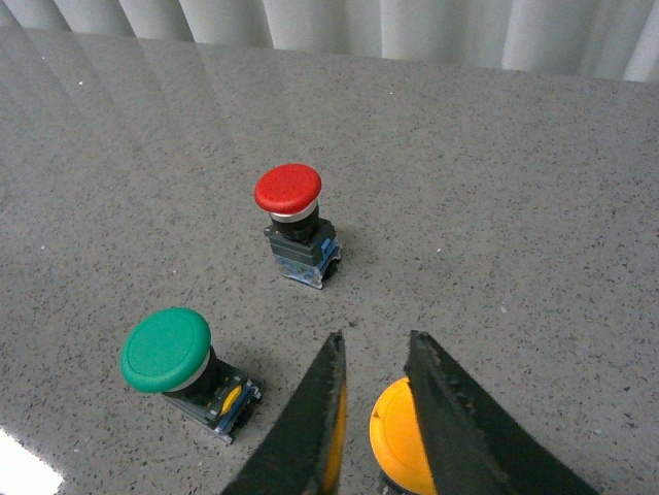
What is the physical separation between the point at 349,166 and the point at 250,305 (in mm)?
155

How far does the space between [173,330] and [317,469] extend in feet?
0.41

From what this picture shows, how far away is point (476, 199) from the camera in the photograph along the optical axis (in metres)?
0.30

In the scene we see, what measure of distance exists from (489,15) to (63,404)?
0.52 meters

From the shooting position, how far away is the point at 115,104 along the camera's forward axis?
48.3 cm

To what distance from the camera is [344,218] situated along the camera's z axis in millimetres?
313

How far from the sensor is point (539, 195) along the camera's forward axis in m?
0.30

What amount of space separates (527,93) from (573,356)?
270 mm

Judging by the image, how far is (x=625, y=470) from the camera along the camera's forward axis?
0.600 ft

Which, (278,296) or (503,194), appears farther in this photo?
(503,194)

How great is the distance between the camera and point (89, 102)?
0.50m

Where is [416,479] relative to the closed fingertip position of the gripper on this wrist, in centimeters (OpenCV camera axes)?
(1.9, 4.7, 2.5)

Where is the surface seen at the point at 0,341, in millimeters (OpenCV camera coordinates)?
(-223, 60, 275)

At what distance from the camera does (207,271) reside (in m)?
0.29

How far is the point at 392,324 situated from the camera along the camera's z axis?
248 mm

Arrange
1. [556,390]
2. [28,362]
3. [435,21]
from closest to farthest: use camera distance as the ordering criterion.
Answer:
1. [556,390]
2. [28,362]
3. [435,21]

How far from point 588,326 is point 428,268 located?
96 millimetres

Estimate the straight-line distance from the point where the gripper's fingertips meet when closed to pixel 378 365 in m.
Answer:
0.14

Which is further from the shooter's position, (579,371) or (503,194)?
(503,194)

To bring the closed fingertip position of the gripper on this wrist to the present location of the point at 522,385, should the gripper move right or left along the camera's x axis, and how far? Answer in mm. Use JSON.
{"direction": "right", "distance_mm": 93}

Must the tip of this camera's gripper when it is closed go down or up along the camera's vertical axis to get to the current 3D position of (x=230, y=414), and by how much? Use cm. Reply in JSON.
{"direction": "down", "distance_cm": 5.5}

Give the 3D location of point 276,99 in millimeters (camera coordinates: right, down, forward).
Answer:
(-58, -166, 444)

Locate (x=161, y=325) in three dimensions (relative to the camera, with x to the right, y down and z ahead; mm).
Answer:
(-71, 31, 171)

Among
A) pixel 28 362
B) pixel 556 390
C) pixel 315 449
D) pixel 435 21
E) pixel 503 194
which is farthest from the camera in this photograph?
pixel 435 21

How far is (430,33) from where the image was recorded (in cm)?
47.0

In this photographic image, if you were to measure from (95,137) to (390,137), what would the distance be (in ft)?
1.04
